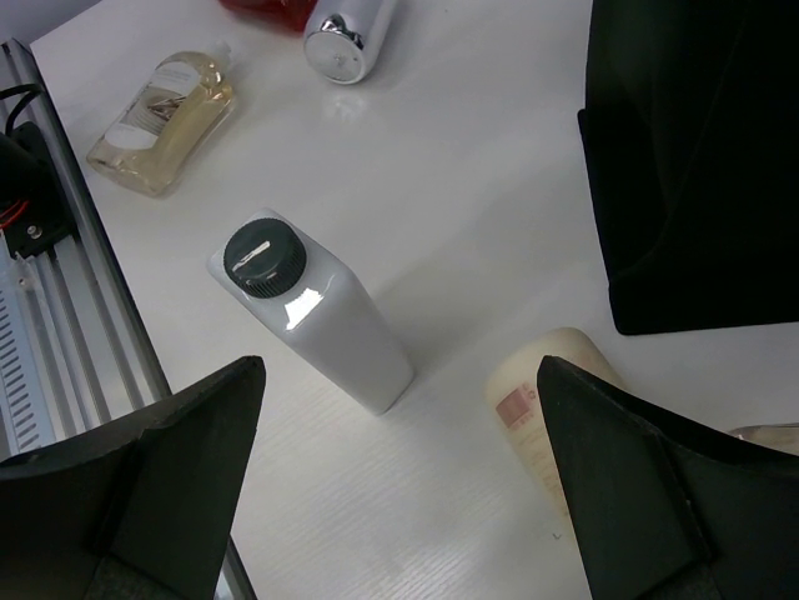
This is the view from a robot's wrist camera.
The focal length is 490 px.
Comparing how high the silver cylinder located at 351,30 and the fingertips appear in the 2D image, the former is higher.
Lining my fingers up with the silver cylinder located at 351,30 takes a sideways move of 4.7 centimeters to the left.
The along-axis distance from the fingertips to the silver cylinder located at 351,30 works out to 41.2 centimeters.
